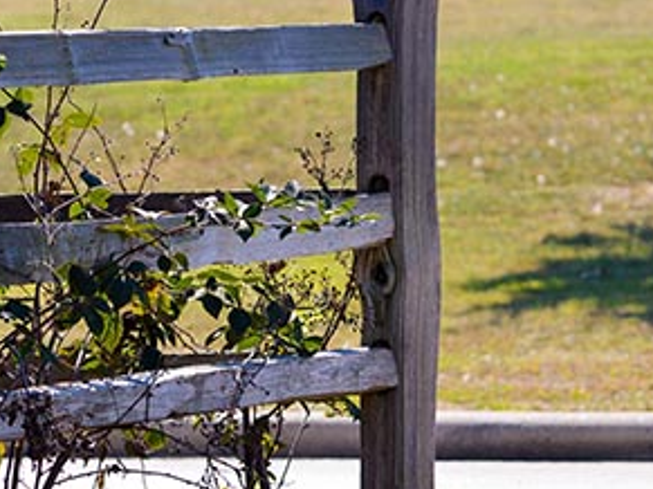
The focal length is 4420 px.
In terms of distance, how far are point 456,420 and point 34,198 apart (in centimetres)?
642

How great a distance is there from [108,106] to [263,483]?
68.9 feet

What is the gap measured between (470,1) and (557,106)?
9.98 m

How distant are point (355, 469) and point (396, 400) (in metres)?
4.79

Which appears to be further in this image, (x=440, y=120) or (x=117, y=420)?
(x=440, y=120)

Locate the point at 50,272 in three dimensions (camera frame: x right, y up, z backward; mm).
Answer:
(-585, -59, -9385)

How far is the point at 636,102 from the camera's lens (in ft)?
103

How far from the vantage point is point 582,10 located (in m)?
40.0

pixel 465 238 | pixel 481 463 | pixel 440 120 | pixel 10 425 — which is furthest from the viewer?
pixel 440 120

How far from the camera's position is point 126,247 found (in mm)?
9655

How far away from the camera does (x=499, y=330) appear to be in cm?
2067

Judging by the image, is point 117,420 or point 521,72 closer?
point 117,420

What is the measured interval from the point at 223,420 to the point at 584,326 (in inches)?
392

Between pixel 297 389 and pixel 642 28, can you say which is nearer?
pixel 297 389

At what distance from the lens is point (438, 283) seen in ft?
36.1

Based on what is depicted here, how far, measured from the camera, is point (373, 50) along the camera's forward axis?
417 inches

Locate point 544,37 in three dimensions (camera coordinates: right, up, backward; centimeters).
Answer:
(181, 173, -3681)

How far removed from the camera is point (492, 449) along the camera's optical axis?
15940 mm

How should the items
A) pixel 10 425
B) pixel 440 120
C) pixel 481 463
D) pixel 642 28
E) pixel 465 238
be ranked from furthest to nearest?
pixel 642 28
pixel 440 120
pixel 465 238
pixel 481 463
pixel 10 425

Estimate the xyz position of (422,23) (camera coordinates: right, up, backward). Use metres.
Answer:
(0.23, 0.54, -10.71)

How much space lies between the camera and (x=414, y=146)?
35.2 feet

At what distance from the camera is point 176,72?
9764mm

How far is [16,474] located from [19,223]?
83 centimetres
